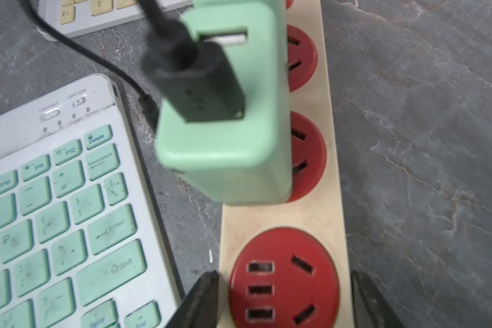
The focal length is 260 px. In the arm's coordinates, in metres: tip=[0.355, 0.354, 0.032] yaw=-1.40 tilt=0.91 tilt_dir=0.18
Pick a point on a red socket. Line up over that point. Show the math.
Red socket: pixel (285, 292)
Where the gripper would land: (285, 285)
Offset right in the picture ≈ 0.000 m
Offset up in the picture ≈ -0.001 m
Picture right, in the arm's axes = (cos(yaw), sin(yaw)) = (cos(-1.40), sin(-1.40)) = (0.170, -0.985)
Picture up, in the arm's axes = (-sin(yaw), cos(yaw)) = (0.985, 0.170)
Move = offset right * picture right + offset up * picture up = 0.000 * (0.170, -0.985) + (-0.001) * (0.985, 0.170) = (-0.001, 0.000) m
New position = tip + move = (0.355, 0.354) + (-0.001, 0.000) = (0.354, 0.354) m
Distance to move = sqrt((-0.001)^2 + 0.000^2) = 0.001 m
Lined up before moving (within 0.02 m)? 0.001 < 0.02, so yes
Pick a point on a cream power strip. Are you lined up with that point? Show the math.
Cream power strip: pixel (318, 221)
Where the gripper would land: (285, 285)
Offset right in the picture ≈ 0.012 m
Offset up in the picture ≈ 0.020 m
Picture right, in the arm's axes = (cos(yaw), sin(yaw)) = (cos(-1.40), sin(-1.40)) = (0.170, -0.985)
Picture up, in the arm's axes = (-sin(yaw), cos(yaw)) = (0.985, 0.170)
Move = offset right * picture right + offset up * picture up = 0.012 * (0.170, -0.985) + 0.020 * (0.985, 0.170) = (0.022, -0.008) m
New position = tip + move = (0.355, 0.354) + (0.022, -0.008) = (0.377, 0.346) m
Distance to move = sqrt(0.022^2 + (-0.008)^2) = 0.023 m
Lined up (within 0.02 m)? 0.023 >= 0.02, so no
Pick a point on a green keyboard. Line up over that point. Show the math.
Green keyboard: pixel (22, 229)
Where the gripper would land: (285, 285)
Offset right in the picture ≈ -0.126 m
Offset up in the picture ≈ 0.020 m
Picture right, in the arm's axes = (cos(yaw), sin(yaw)) = (cos(-1.40), sin(-1.40)) = (0.170, -0.985)
Picture up, in the arm's axes = (-sin(yaw), cos(yaw)) = (0.985, 0.170)
Move = offset right * picture right + offset up * picture up = -0.126 * (0.170, -0.985) + 0.020 * (0.985, 0.170) = (-0.002, 0.128) m
New position = tip + move = (0.355, 0.354) + (-0.002, 0.128) = (0.353, 0.482) m
Distance to move = sqrt((-0.002)^2 + 0.128^2) = 0.128 m
Lined up before moving (within 0.02 m)? 0.128 >= 0.02, so no
